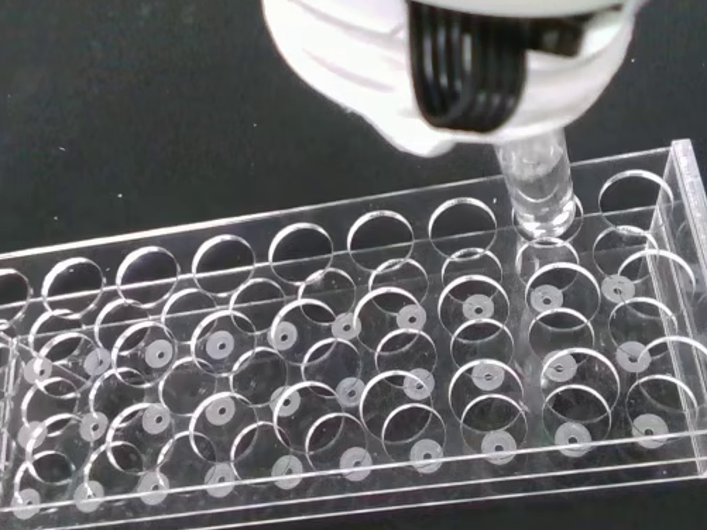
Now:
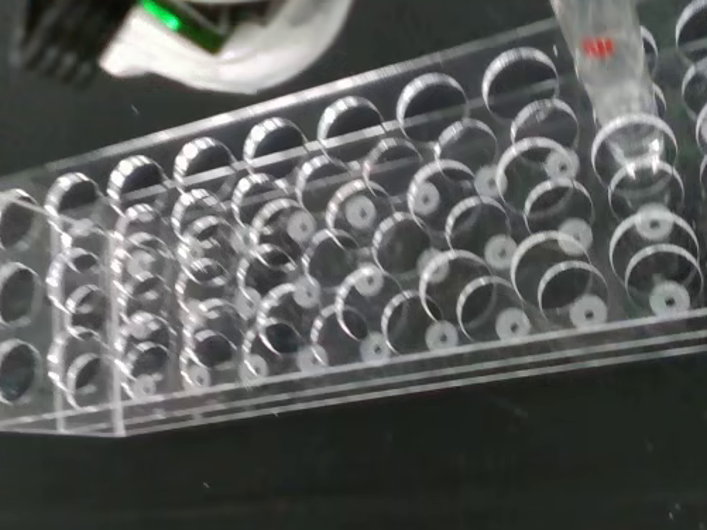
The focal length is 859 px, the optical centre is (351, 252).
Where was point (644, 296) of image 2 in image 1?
[549, 433]
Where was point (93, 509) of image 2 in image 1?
out of view
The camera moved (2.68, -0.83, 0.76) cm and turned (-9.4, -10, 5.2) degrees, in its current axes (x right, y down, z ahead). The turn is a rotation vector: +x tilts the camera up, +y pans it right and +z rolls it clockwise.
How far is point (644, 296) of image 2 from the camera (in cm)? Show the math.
Same point in image 1: (549, 433)
Lens distortion: small
Without the rotation = (549, 433) rotated by (9.4, 10, -5.2) degrees = (720, 269)
Parallax in x = 720 − 644 = 76 px
Pixels from centre = 720 − 351 = 369 px
Depth = (focal length × move right − pixels from centre × move ahead) / parallax = (859 × 2.68 − 369 × 0.76) / 76 = (2302.12 − 280.44) / 76 = 2021.68 / 76 = 26.6 cm
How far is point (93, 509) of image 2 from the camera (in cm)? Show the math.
Same point in image 1: out of view, so can't triangulate
Depth by eye ≈ 32.1 cm
